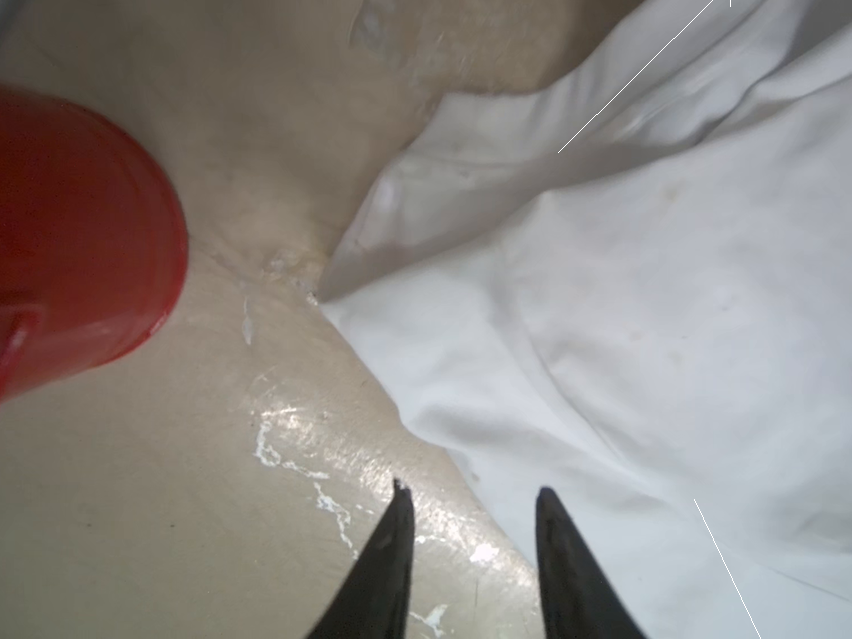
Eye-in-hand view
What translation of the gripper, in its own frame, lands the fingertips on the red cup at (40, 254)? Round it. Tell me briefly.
Move the gripper 10 cm left, 6 cm up and 2 cm forward.
